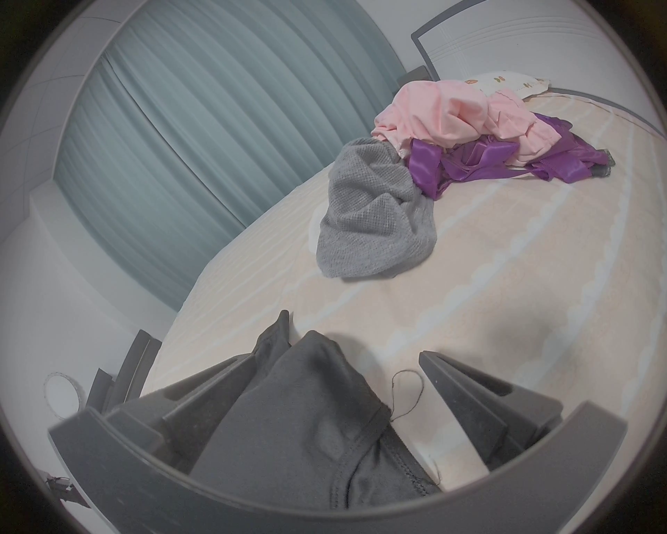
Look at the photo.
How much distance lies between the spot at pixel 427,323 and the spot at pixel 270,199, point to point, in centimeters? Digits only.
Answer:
139
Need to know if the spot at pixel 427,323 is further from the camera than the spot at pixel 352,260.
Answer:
no
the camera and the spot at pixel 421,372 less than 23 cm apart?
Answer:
yes
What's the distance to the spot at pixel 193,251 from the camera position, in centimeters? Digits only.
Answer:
144
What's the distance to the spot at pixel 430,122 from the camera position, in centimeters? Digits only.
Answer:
17
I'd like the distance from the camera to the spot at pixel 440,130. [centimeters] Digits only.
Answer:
17
